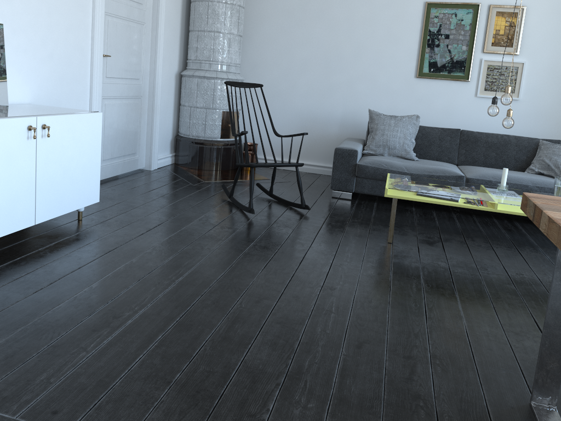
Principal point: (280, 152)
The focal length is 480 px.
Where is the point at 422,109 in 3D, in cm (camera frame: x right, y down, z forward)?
(158, -48, 537)

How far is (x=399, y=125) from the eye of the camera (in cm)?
484

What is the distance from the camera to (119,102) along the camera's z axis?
4.48m

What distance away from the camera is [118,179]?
4525 millimetres

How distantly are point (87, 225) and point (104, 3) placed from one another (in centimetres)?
199

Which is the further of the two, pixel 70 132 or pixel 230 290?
pixel 70 132

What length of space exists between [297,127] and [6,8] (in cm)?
337

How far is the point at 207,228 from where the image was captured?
10.8 ft

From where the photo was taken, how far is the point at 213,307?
219 centimetres

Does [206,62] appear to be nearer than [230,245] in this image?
No

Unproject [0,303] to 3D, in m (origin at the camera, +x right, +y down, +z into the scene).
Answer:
(-1.19, 0.64, 2.06)

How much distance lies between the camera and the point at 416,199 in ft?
10.5

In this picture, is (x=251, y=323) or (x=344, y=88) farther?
(x=344, y=88)

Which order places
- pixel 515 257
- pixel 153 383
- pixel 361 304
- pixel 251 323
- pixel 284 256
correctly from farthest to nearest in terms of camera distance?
pixel 515 257, pixel 284 256, pixel 361 304, pixel 251 323, pixel 153 383

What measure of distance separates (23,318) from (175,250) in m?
1.00

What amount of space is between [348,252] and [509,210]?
1.05m

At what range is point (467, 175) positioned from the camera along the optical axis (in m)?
4.30

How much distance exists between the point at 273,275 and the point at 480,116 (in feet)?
11.8

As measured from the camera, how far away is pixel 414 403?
1.64 meters

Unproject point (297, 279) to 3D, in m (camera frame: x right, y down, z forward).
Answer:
(0.09, 0.68, 2.58)

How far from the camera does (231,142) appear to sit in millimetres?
5424

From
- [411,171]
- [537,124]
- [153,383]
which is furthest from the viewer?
[537,124]

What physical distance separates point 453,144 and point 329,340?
345 cm
